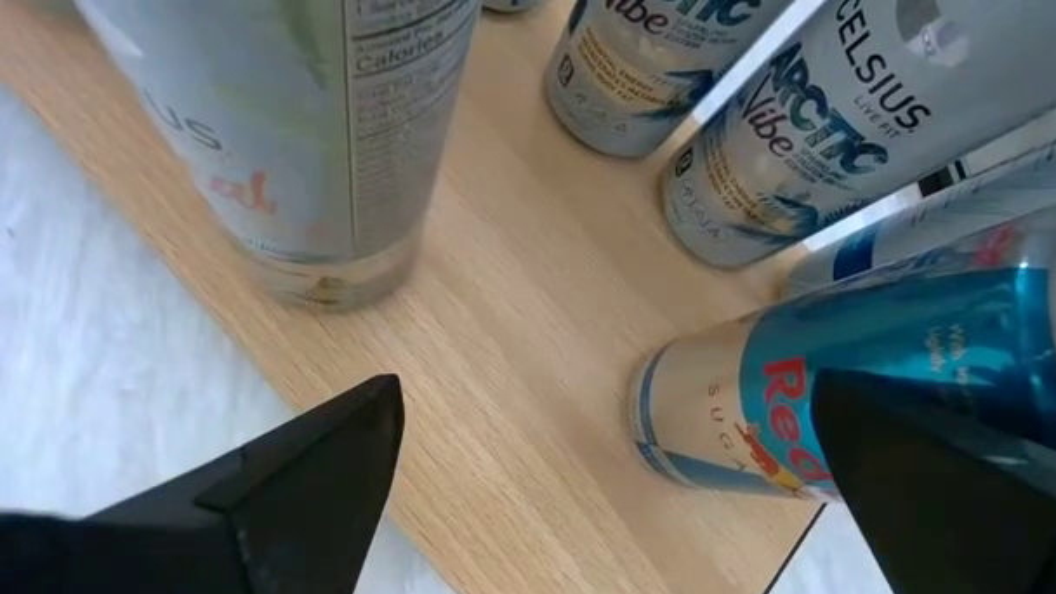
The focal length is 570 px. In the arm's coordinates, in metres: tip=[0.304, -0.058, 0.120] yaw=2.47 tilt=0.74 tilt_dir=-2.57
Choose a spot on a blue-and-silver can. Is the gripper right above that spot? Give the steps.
Blue-and-silver can: pixel (975, 322)
Spot straight below the gripper: (514, 446)
Offset right in the image ≈ 0.044 m
Offset up in the image ≈ 0.008 m
Image right, in the arm's axes = (cos(yaw), sin(yaw)) = (cos(2.47), sin(2.47)) = (-0.783, 0.622)
Image up, in the arm's axes = (-sin(yaw), cos(yaw)) = (-0.622, -0.783)
Move = offset right · image right + offset up · image up = 0.044 · (-0.783, 0.622) + 0.008 · (-0.622, -0.783) = (-0.039, 0.021) m
New position = tip + move = (0.304, -0.058) + (-0.039, 0.021) = (0.265, -0.037) m
Length of the move = √((-0.039)² + 0.021²) = 0.044 m
Lined up (within 0.02 m)? 0.044 ≥ 0.02, so no
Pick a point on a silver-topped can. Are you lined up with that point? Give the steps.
Silver-topped can: pixel (646, 51)
Spot straight below the gripper: (514, 446)
Offset right in the image ≈ 0.023 m
Offset up in the image ≈ 0.109 m
Image right, in the arm's axes = (cos(yaw), sin(yaw)) = (cos(2.47), sin(2.47)) = (-0.783, 0.622)
Image up, in the arm's axes = (-sin(yaw), cos(yaw)) = (-0.622, -0.783)
Move = offset right · image right + offset up · image up = 0.023 · (-0.783, 0.622) + 0.109 · (-0.622, -0.783) = (-0.086, -0.071) m
New position = tip + move = (0.304, -0.058) + (-0.086, -0.071) = (0.218, -0.129) m
Length of the move = √((-0.086)² + (-0.071)²) = 0.112 m
Lined up (within 0.02 m)? 0.112 ≥ 0.02, so no
